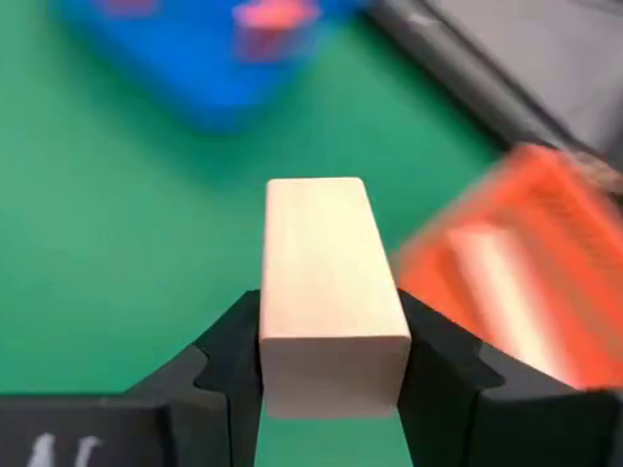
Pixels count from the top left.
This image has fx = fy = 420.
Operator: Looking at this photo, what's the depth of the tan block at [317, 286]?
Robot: 3.6 inches
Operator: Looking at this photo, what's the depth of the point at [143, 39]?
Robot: 8.8 inches
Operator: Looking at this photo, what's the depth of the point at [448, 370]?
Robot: 2.7 inches
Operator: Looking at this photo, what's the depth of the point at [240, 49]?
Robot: 10.0 inches
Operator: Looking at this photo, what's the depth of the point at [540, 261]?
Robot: 10.0 inches
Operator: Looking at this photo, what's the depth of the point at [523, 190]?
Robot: 9.2 inches
